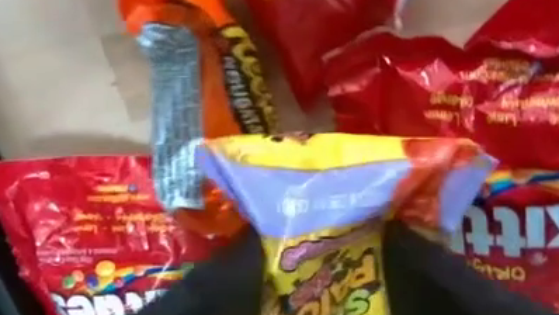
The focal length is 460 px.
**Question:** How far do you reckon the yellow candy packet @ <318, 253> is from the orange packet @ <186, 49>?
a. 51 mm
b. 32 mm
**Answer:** a. 51 mm

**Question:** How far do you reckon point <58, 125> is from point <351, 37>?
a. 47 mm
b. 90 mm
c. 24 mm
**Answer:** b. 90 mm

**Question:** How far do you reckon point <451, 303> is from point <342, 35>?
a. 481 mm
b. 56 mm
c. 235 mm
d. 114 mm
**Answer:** b. 56 mm

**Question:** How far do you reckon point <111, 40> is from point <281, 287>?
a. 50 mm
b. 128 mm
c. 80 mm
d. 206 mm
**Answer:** c. 80 mm

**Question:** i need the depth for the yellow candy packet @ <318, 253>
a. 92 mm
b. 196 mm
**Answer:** a. 92 mm

